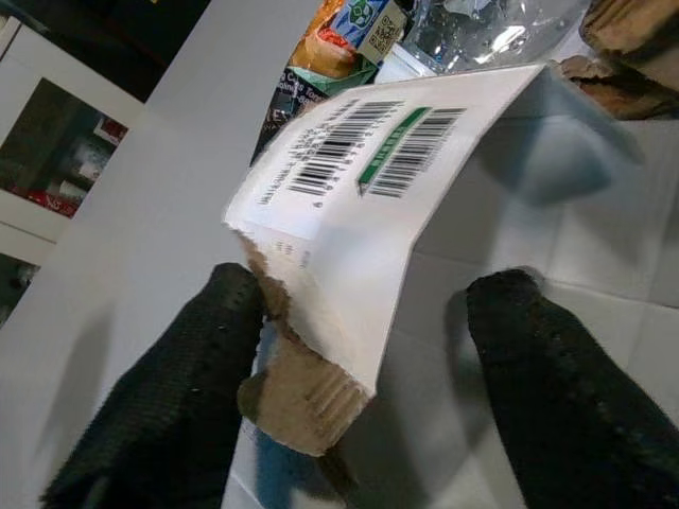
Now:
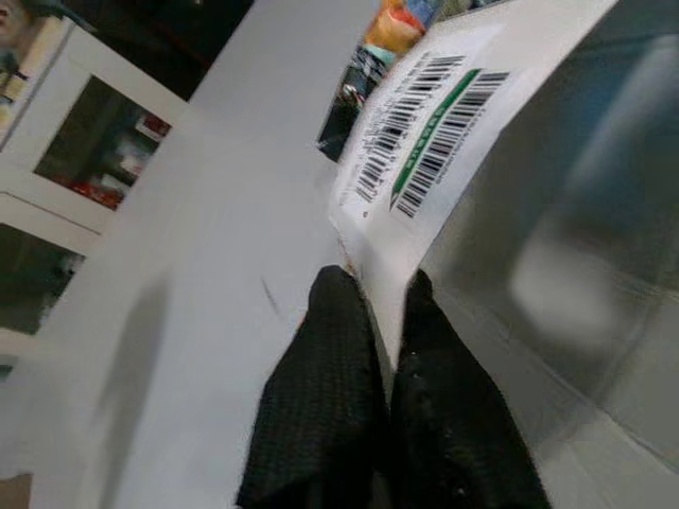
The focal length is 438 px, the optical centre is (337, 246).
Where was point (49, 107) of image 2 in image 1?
out of view
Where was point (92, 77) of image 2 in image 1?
[43, 80]
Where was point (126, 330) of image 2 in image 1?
[73, 352]
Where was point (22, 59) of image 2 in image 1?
out of view
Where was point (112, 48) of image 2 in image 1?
[65, 49]
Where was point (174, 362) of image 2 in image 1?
hidden
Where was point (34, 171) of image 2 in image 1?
out of view
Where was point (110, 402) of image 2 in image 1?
[53, 432]
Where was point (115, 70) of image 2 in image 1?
[68, 72]
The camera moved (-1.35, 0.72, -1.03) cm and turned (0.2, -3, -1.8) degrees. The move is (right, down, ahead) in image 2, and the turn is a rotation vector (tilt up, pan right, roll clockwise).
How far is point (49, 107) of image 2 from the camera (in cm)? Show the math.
In image 1: out of view, so can't triangulate
Estimated depth ≈ 86.7 cm
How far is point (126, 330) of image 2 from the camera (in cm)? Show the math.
In image 1: (73, 352)
Lens distortion: small
Without the rotation = (73, 352) rotated by (-0.2, 3, 1.8) degrees = (100, 343)
Parallax in x = 100 - 126 = -26 px
Pixels from centre = 100 - 337 = -237 px
Depth = (focal length · move right - pixels from centre · move ahead) / parallax = (438 · (-1.35) - (-237) · (-1.03)) / (-26) = (-591.3 - 244.11) / (-26) = -835.41 / (-26) = 32.1 cm
